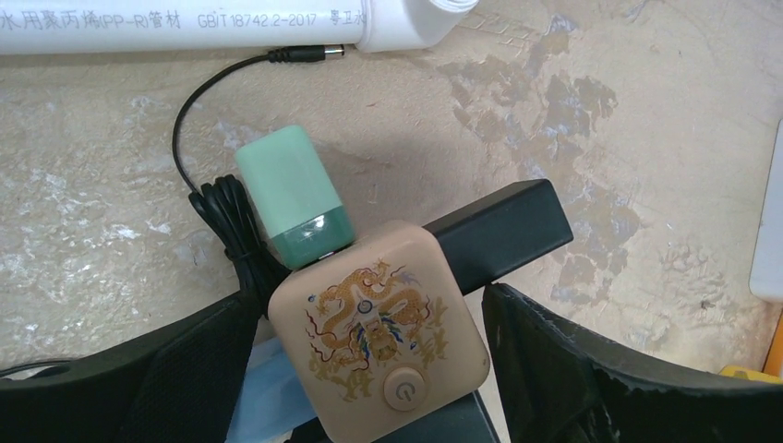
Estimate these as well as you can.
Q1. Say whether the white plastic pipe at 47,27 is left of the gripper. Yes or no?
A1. yes

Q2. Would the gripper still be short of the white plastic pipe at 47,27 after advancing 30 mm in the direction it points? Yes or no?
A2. yes

